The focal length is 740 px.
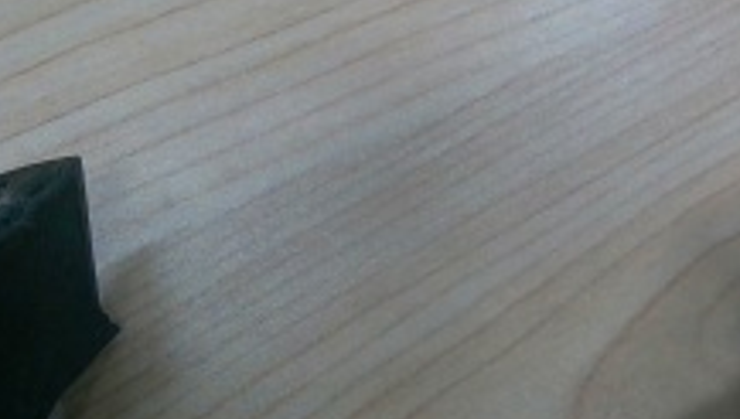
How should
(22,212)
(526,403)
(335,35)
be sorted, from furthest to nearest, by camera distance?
(335,35) → (526,403) → (22,212)

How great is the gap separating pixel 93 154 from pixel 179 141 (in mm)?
12

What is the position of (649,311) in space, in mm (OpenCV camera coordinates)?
(37, 13, 98)

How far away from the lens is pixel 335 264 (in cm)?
10.1

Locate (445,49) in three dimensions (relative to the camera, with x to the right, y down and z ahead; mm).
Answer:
(12, -25, 113)

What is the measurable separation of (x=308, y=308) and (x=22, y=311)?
0.120 feet

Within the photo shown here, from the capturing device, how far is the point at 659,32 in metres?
0.11

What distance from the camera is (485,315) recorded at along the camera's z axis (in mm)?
98

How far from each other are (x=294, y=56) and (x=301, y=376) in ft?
0.16

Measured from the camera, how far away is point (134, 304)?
99 millimetres

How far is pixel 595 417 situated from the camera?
0.305ft

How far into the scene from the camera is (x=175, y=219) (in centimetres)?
10.3

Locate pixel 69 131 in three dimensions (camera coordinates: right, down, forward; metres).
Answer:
(-0.044, -0.012, 0.108)

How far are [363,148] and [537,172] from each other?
0.03 metres

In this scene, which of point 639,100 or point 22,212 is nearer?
point 22,212

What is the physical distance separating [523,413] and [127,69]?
0.07 meters

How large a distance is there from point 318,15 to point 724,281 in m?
0.07

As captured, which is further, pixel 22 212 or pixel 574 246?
pixel 574 246

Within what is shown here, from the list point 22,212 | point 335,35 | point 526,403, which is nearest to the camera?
point 22,212

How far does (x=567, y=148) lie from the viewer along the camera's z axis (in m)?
0.11

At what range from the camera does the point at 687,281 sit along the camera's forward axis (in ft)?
0.33

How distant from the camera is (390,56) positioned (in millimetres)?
113
